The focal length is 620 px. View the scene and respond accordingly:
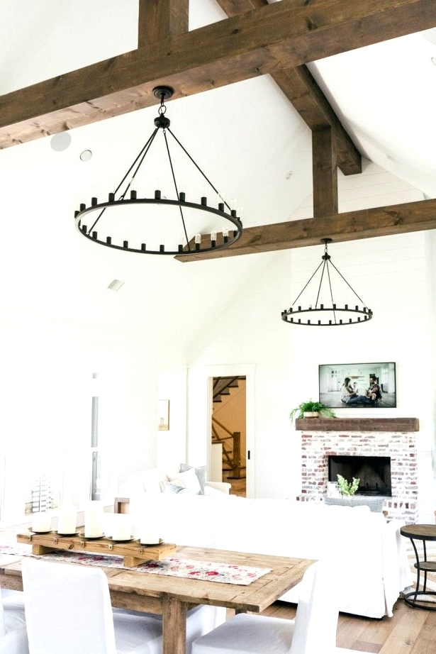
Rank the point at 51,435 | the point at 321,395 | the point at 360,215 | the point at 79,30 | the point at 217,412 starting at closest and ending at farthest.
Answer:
the point at 79,30 → the point at 360,215 → the point at 51,435 → the point at 321,395 → the point at 217,412

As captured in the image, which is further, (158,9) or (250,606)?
(158,9)

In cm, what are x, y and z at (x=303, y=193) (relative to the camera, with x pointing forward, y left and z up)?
(988, -136, 213)

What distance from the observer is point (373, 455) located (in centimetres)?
893

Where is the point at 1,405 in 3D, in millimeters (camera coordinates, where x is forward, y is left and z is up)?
(7207, 2519, -910)

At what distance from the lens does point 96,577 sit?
7.80 feet

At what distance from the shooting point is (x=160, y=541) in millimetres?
2951

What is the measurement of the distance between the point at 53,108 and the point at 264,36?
1382 mm

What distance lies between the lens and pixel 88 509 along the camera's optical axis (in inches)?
121

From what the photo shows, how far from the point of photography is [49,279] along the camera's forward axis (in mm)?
7203

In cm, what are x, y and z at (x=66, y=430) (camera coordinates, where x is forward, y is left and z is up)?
(809, 198, -134)

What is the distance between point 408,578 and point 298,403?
450 centimetres

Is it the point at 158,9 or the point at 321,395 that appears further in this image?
the point at 321,395

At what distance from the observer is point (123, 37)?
5266 mm

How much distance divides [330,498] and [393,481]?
9.92ft

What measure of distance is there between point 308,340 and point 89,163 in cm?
487

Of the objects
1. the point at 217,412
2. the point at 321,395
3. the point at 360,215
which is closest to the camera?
the point at 360,215

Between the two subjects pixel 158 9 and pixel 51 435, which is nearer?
pixel 158 9

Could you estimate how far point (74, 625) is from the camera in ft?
8.20

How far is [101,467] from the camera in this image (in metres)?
8.84

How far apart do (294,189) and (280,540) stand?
5.99 m

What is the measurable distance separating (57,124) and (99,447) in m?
5.81

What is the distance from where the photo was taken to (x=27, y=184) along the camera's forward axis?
5.84 m
